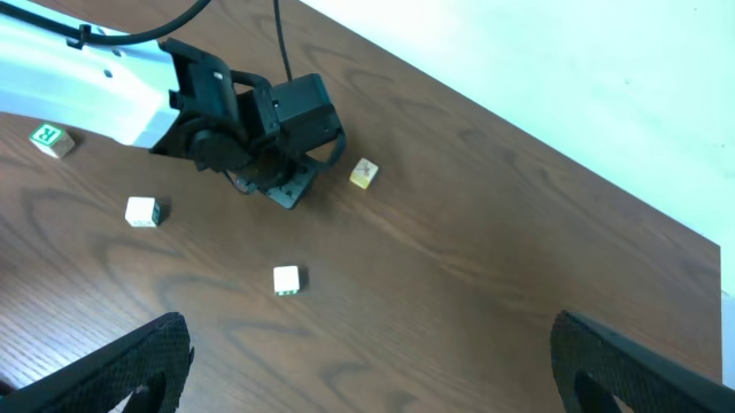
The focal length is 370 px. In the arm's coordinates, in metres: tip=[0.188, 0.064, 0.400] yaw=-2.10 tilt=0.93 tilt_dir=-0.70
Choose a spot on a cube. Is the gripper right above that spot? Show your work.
Cube: at (287, 281)
Going straight down, the gripper lands at: (291, 385)
Offset right in the image: about -0.017 m
Offset up in the image: about 0.120 m
Image right, in the arm's axes = (cos(yaw), sin(yaw)) = (cos(-2.10), sin(-2.10)) = (-0.505, -0.863)
Image up, in the arm's axes = (-sin(yaw), cos(yaw)) = (0.863, -0.505)
Move = offset right * image right + offset up * image up = -0.017 * (-0.505, -0.863) + 0.120 * (0.863, -0.505) = (0.112, -0.046) m
New position = tip + move = (0.188, 0.064) + (0.112, -0.046) = (0.300, 0.018) m
Distance to move = sqrt(0.112^2 + (-0.046)^2) = 0.121 m
Lined up (within 0.02 m)? 0.121 >= 0.02, so no
